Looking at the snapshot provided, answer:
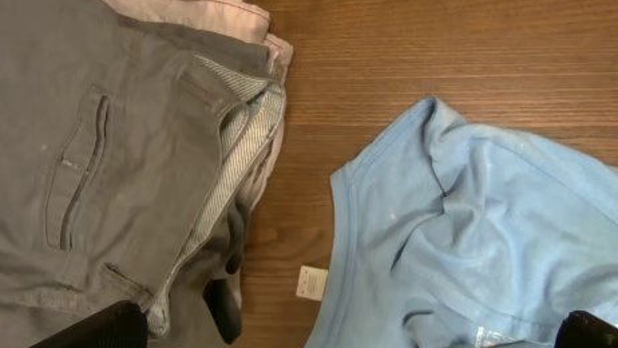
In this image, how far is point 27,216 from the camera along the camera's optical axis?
341 millimetres

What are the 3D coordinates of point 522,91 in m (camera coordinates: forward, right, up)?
(0.351, 0.181, 0.070)

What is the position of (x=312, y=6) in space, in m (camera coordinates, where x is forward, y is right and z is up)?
(0.390, 0.004, 0.151)

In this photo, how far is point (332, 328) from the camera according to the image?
36.2 centimetres

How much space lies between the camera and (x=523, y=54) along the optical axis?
0.353 m

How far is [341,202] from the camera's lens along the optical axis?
14.50 inches

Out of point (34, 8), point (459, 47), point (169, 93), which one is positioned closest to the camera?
point (169, 93)

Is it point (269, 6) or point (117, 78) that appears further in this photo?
point (269, 6)

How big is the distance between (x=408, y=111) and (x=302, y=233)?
0.450 feet

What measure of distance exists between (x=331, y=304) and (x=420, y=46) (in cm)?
23.4

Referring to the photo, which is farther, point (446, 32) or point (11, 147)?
point (446, 32)

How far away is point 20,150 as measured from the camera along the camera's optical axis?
339 millimetres

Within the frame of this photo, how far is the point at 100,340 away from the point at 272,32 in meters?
0.349

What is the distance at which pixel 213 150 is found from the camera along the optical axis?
0.292m

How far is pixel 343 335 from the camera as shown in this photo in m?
0.360

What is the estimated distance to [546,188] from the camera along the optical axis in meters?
0.340

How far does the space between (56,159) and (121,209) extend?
0.210 ft

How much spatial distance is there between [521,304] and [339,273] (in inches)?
5.95

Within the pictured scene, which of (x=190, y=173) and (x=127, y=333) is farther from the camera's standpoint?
(x=190, y=173)

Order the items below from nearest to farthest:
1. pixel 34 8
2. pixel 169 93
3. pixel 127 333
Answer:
pixel 127 333
pixel 169 93
pixel 34 8

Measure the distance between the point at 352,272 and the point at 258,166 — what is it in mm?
117

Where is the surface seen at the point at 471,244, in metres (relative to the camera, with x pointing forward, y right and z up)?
(0.338, 0.131, -0.057)

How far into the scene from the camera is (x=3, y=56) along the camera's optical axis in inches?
13.09
